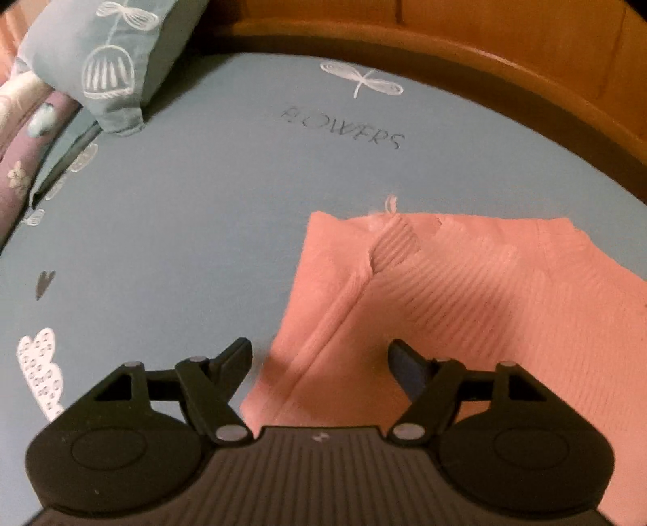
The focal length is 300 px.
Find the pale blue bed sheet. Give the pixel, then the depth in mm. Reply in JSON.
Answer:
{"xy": [194, 194], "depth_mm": 208}

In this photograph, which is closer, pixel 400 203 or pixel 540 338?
pixel 540 338

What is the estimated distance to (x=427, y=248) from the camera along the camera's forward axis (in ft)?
0.605

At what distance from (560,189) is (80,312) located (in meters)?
0.417

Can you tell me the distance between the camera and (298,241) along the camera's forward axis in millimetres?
184

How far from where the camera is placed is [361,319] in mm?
157

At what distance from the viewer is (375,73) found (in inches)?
12.01

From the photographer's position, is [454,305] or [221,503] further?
[454,305]

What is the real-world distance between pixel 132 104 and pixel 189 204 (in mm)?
274

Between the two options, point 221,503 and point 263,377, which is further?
point 263,377

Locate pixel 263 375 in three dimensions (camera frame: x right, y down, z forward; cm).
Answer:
(-3.0, 5.2, 14.8)

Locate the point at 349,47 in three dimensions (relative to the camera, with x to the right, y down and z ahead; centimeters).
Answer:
(3.7, -29.6, 31.2)

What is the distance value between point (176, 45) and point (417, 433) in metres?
0.502

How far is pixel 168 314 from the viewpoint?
166 millimetres

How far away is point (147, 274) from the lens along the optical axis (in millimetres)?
181

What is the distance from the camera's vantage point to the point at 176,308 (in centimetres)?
16.7

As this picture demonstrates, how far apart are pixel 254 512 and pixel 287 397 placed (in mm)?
105

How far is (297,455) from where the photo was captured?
0.056 meters
